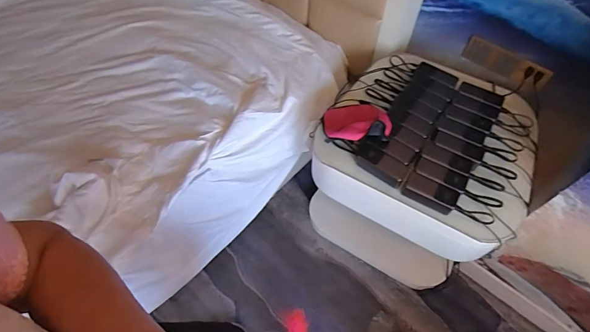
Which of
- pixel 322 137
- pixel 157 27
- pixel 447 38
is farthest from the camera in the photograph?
pixel 157 27

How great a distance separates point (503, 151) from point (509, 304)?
63.9cm

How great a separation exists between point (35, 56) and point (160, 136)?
701 mm

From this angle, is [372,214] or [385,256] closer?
[372,214]

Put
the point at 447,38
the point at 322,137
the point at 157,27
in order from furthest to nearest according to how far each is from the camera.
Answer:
the point at 157,27, the point at 447,38, the point at 322,137

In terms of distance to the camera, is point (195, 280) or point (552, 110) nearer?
point (552, 110)

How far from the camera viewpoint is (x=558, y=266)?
997 millimetres

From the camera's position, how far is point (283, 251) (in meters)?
1.347

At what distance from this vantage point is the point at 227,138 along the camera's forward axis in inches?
40.18

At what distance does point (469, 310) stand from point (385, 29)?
3.280 feet

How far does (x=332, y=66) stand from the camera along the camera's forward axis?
47.11 inches

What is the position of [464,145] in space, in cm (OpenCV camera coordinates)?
(44.6, -5.4, 91.5)

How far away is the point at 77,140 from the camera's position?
1062 mm

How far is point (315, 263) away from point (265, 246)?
0.210 meters

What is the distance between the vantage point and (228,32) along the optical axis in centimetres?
128.4

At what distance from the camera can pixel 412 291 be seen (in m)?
1.259

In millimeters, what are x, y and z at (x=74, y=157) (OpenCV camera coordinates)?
(-646, -26, 1020)

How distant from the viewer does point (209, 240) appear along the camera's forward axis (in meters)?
1.151

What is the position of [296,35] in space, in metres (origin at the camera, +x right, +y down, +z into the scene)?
(0.005, -0.452, 1.210)

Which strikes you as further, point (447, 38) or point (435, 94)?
point (447, 38)

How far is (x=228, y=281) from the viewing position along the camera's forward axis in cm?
129.1

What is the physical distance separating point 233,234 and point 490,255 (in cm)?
86.7

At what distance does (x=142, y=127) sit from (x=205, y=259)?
0.478 metres
